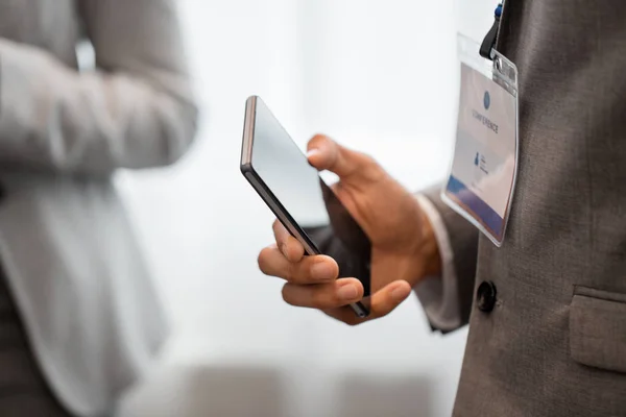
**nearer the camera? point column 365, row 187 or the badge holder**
badge holder

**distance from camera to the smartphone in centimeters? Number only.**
72.8

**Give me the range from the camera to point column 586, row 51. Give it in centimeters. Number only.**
62.0

